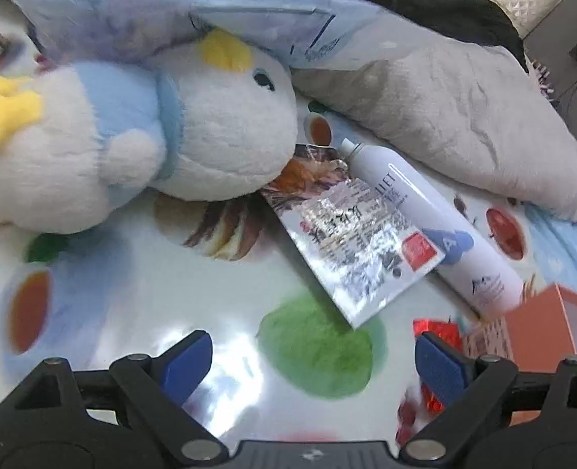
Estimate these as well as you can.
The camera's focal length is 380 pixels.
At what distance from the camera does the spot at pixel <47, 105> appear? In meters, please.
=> about 0.156 m
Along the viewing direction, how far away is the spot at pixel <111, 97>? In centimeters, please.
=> about 17.7 cm
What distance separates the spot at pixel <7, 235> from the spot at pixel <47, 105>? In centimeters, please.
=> about 9.7 cm
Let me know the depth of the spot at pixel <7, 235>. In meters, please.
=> about 0.198 m
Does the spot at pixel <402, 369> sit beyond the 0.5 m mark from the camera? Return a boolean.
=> false
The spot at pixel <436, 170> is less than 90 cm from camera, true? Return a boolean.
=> true
